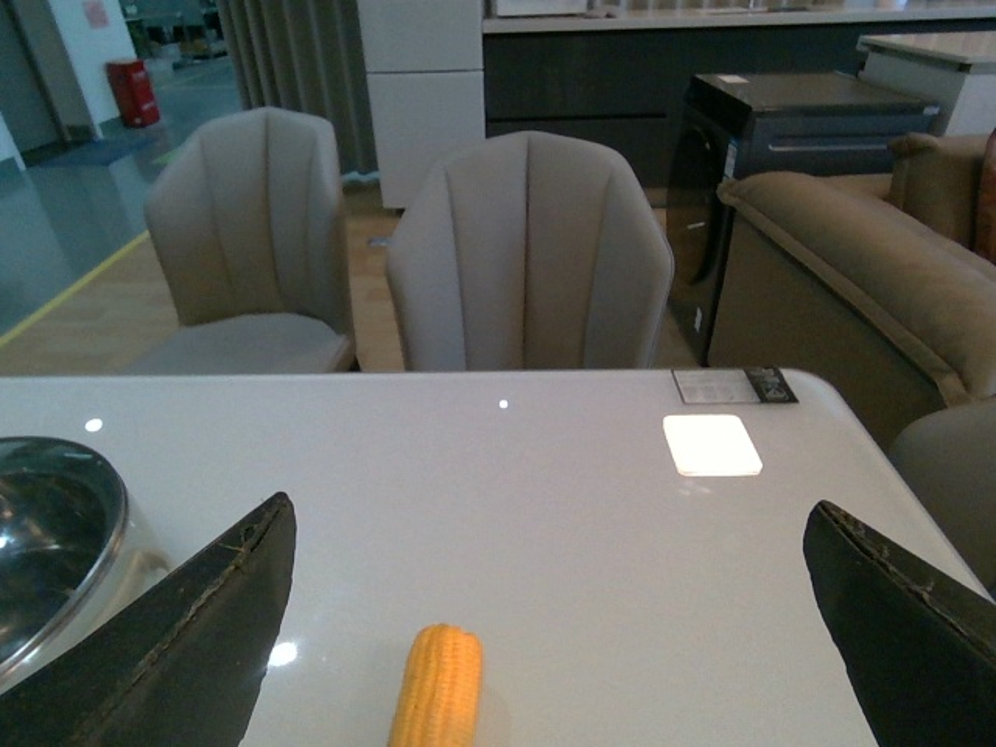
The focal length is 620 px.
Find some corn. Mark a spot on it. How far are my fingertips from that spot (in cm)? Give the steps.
Where the fingertips would meet: at (547, 520), depth ≈ 10.0 cm
Corn: at (438, 685), depth ≈ 37.9 cm
Forward = object depth - fingertip depth = 37.9 - 10.0 = 27.9 cm
Right of the fingertips ≈ -4.5 cm
Down from the fingertips ≈ 16.5 cm
Straight-line distance = sqrt(forward^2 + right^2 + down^2) = sqrt(27.9^2 + (-4.5)^2 + 16.5^2) = 32.7 cm
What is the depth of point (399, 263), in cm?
101.6
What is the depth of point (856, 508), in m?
0.591
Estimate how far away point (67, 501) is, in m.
0.435
